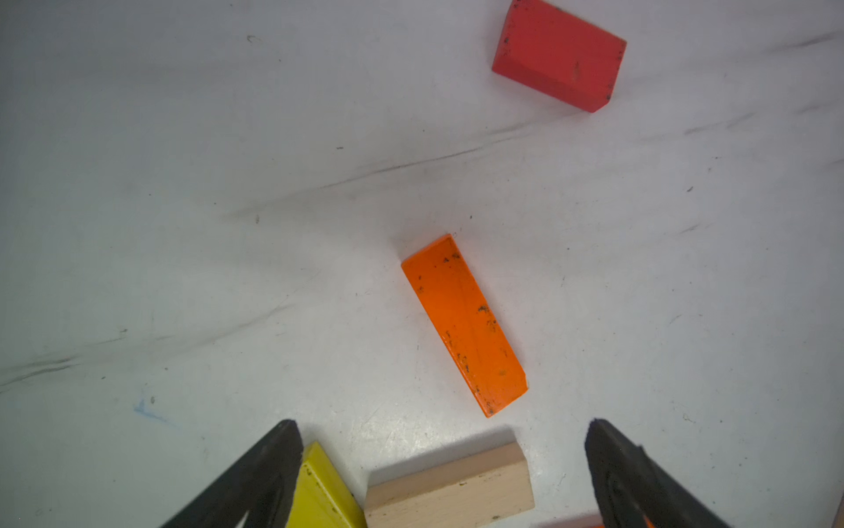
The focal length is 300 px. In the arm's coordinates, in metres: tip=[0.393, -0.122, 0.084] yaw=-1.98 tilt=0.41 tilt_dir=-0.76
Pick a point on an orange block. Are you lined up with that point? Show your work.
Orange block: pixel (438, 272)
Spot straight below the gripper: (418, 353)
Gap right in the image ≈ 0.009 m
Gap up in the image ≈ 0.043 m
Image right, in the arm's axes = (cos(yaw), sin(yaw)) = (cos(-1.98), sin(-1.98)) = (-0.398, -0.917)
Image up, in the arm's axes = (-sin(yaw), cos(yaw)) = (0.917, -0.398)
Move = gap right · image right + gap up · image up = 0.009 · (-0.398, -0.917) + 0.043 · (0.917, -0.398) = (0.036, -0.025) m
Goal = tip + move = (0.393, -0.122) + (0.036, -0.025) = (0.429, -0.147) m
Length of the move = √(0.036² + (-0.025)²) = 0.044 m
Lined up (within 0.02 m)? 0.044 ≥ 0.02, so no
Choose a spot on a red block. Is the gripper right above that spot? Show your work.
Red block: pixel (558, 53)
Spot straight below the gripper: (418, 353)
Gap right in the image ≈ 0.066 m
Gap up in the image ≈ 0.140 m
Image right, in the arm's axes = (cos(yaw), sin(yaw)) = (cos(-1.98), sin(-1.98)) = (-0.398, -0.917)
Image up, in the arm's axes = (-sin(yaw), cos(yaw)) = (0.917, -0.398)
Move = gap right · image right + gap up · image up = 0.066 · (-0.398, -0.917) + 0.140 · (0.917, -0.398) = (0.102, -0.116) m
Goal = tip + move = (0.393, -0.122) + (0.102, -0.116) = (0.495, -0.238) m
Length of the move = √(0.102² + (-0.116)²) = 0.154 m
Lined up (within 0.02 m)? 0.154 ≥ 0.02, so no
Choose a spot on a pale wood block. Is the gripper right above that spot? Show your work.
Pale wood block: pixel (476, 490)
Spot straight below the gripper: (418, 353)
Gap right in the image ≈ 0.029 m
Gap up in the image ≈ -0.067 m
Image right, in the arm's axes = (cos(yaw), sin(yaw)) = (cos(-1.98), sin(-1.98)) = (-0.398, -0.917)
Image up, in the arm's axes = (-sin(yaw), cos(yaw)) = (0.917, -0.398)
Move = gap right · image right + gap up · image up = 0.029 · (-0.398, -0.917) + (-0.067) · (0.917, -0.398) = (-0.073, 0.000) m
Goal = tip + move = (0.393, -0.122) + (-0.073, 0.000) = (0.320, -0.122) m
Length of the move = √((-0.073)² + 0.000²) = 0.073 m
Lined up (within 0.02 m)? 0.073 ≥ 0.02, so no
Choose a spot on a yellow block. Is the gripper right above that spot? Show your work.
Yellow block: pixel (326, 507)
Spot straight below the gripper: (418, 353)
Gap right in the image ≈ -0.048 m
Gap up in the image ≈ -0.068 m
Image right, in the arm's axes = (cos(yaw), sin(yaw)) = (cos(-1.98), sin(-1.98)) = (-0.398, -0.917)
Image up, in the arm's axes = (-sin(yaw), cos(yaw)) = (0.917, -0.398)
Move = gap right · image right + gap up · image up = -0.048 · (-0.398, -0.917) + (-0.068) · (0.917, -0.398) = (-0.043, 0.071) m
Goal = tip + move = (0.393, -0.122) + (-0.043, 0.071) = (0.350, -0.051) m
Length of the move = √((-0.043)² + 0.071²) = 0.083 m
Lined up (within 0.02 m)? 0.083 ≥ 0.02, so no
